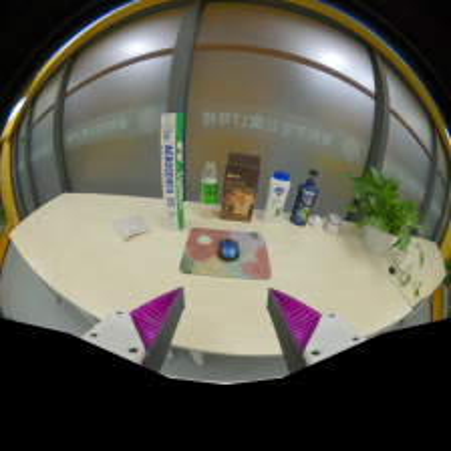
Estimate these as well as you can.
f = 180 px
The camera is 0.374 m above the table.
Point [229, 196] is 0.102 m above the table.
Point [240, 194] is 0.114 m above the table.
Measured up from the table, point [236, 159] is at 0.237 m.
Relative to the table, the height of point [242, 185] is 0.148 m.
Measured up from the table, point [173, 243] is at 0.000 m.
